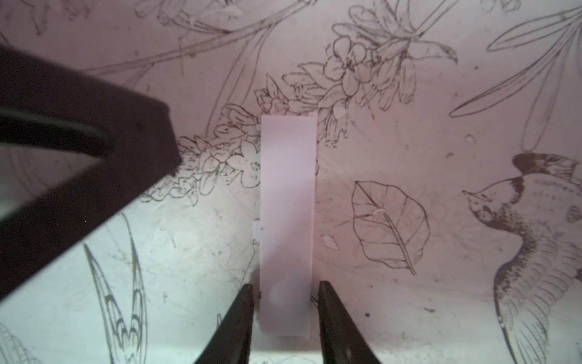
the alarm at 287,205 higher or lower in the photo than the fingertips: higher
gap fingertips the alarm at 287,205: 4 centimeters
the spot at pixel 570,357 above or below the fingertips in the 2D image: below
